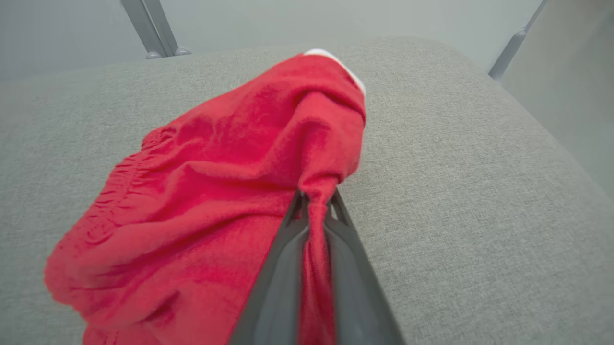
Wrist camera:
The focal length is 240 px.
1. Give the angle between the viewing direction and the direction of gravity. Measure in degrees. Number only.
35
